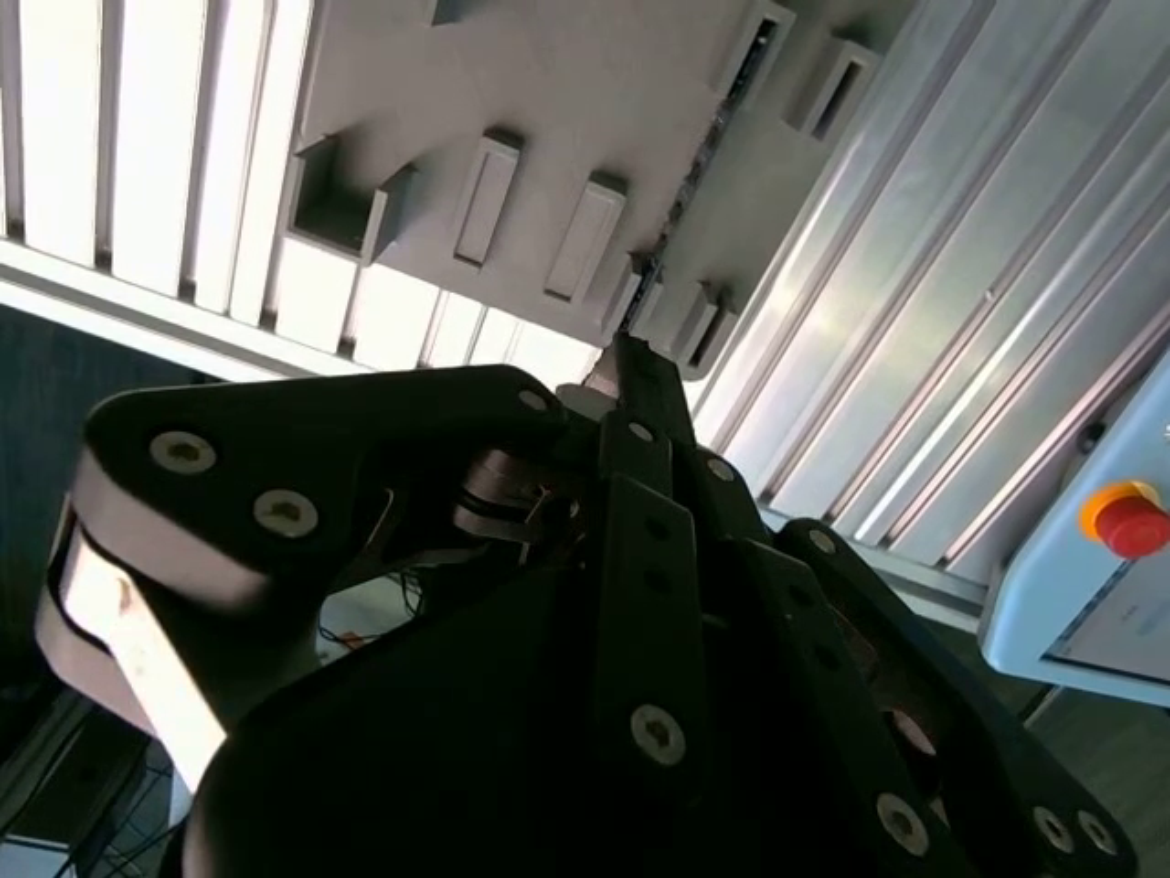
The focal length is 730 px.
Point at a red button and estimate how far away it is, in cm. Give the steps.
Location: (1130, 525)
Edge pixels: (1112, 549), (1156, 505)
Apparent size = sqrt((1156 - 1112)^2 + (549 - 505)^2) = 62 px
True size: about 2.8 cm
Distance = focal length * true size / apparent size = 730 * 2.8 / 62 = 33.0 cm
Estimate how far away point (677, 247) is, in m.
0.323
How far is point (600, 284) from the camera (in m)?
0.333
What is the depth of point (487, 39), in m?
0.281
